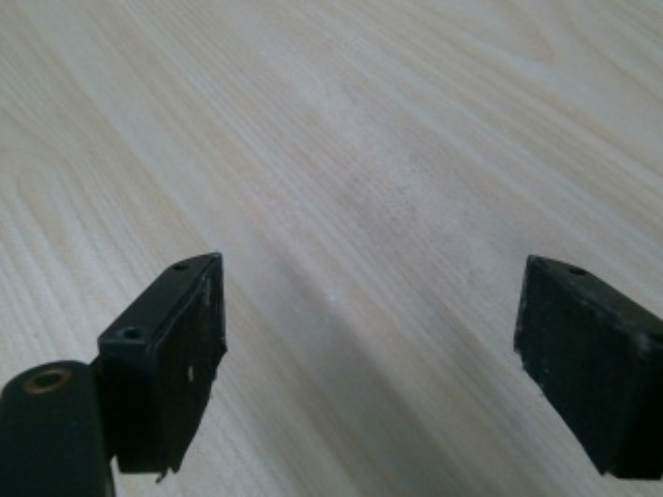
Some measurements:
Prompt: How far does pixel x=603, y=135 sit from pixel x=224, y=110?
A. 3.6 in
B. 1.8 in
C. 2.5 in
D. 5.0 in
Response: D.

Prompt: Seen from the camera, which is farther off, pixel x=224, y=110 or pixel x=359, y=268?
A. pixel x=224, y=110
B. pixel x=359, y=268
Response: A.

Prompt: Which one is less deep in the scene, pixel x=212, y=174 or pixel x=330, y=454?
A. pixel x=212, y=174
B. pixel x=330, y=454
Response: B.

Prompt: Tell me if pixel x=603, y=135 is nearer to the camera than 13 in.
A. No
B. Yes
Response: B.

Prompt: Estimate depth: pixel x=56, y=247.
A. 1.5 in
B. 5.9 in
C. 2.9 in
D. 0.7 in
Response: B.

Prompt: What is the distance between the camera and pixel x=516, y=448?
A. 2.7 in
B. 4.7 in
Response: B.

